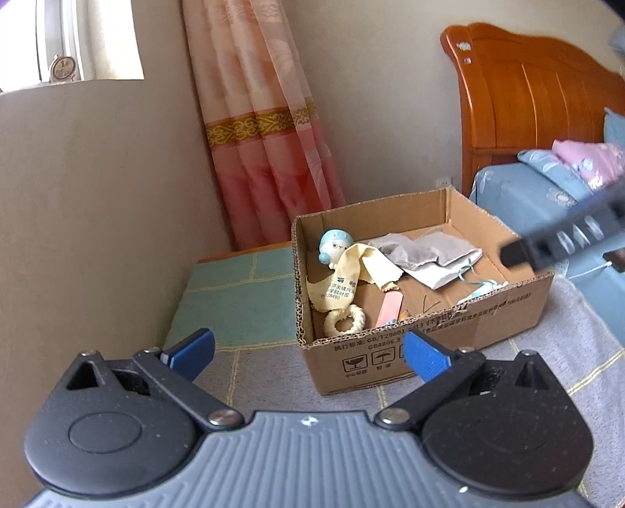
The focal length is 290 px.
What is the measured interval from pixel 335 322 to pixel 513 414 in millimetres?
245

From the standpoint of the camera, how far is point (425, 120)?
105.3 cm

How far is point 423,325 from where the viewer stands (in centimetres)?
21.2

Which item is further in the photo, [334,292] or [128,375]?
[334,292]

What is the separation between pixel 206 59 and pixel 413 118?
2.772 ft

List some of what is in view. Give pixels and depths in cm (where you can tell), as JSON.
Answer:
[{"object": "blue-headed plush doll", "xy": [334, 245], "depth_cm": 36.9}, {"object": "white ring", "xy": [344, 320]}, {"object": "pink strip", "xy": [390, 308], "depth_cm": 30.4}, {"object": "open cardboard box", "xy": [429, 335]}, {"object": "pink curtain", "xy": [265, 129], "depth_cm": 68.0}, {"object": "wooden headboard", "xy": [538, 102]}]

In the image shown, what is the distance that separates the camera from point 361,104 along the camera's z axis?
101.3 cm

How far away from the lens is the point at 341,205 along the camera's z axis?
0.98 metres

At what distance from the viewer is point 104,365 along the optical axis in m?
0.07

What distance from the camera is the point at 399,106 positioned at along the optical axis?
1.02 meters

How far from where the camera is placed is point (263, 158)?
28.32 inches

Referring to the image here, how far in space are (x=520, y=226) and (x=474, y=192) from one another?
0.995 ft

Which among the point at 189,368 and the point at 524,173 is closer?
the point at 189,368

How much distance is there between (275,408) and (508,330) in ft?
0.79

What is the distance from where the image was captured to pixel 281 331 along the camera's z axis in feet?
1.09

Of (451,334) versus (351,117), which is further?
(351,117)

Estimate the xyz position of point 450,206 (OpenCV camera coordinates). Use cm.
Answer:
(22.5, -8.9, 41.7)

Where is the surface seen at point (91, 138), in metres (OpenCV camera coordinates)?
(-0.266, -0.152, 0.259)
